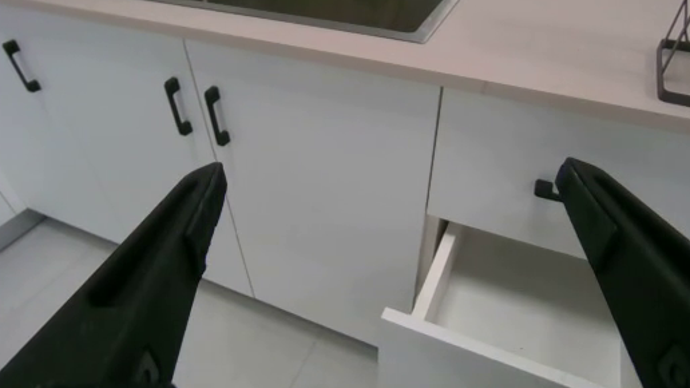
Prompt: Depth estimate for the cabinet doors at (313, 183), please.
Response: Around 685 mm

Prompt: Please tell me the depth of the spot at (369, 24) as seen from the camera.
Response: Around 895 mm

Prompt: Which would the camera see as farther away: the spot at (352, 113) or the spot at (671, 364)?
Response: The spot at (352, 113)

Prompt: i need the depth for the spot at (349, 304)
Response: Around 845 mm

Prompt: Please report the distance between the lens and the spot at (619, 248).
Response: Around 101 mm

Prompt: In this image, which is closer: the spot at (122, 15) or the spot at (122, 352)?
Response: The spot at (122, 352)

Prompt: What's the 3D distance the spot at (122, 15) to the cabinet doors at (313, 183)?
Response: Around 358 mm

